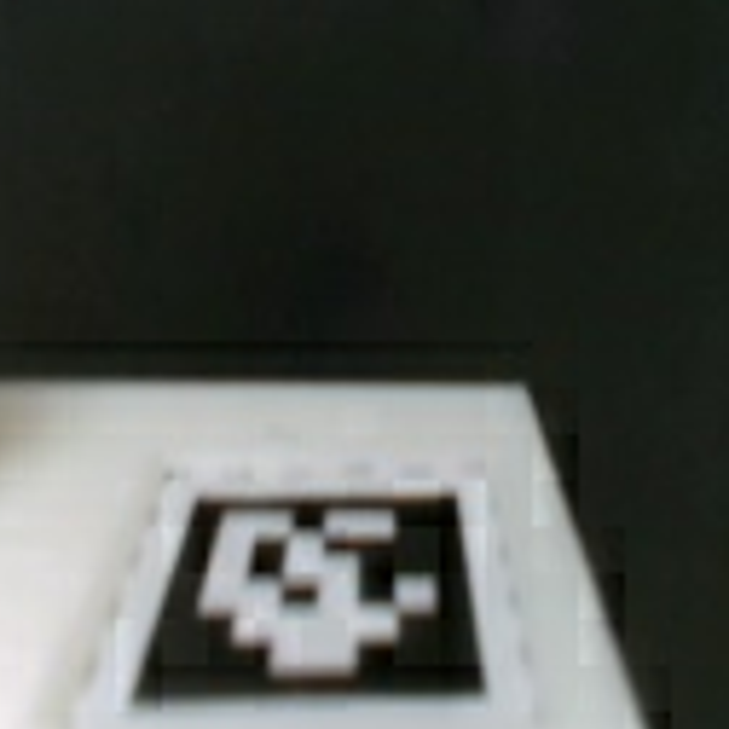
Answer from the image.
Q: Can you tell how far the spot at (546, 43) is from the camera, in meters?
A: 0.137
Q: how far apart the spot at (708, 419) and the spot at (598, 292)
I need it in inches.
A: 0.9
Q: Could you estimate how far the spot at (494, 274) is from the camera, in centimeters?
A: 14.1
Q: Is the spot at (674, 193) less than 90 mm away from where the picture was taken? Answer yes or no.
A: no
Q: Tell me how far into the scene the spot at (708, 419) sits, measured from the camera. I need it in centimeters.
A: 14.5
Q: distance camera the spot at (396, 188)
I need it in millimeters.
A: 139
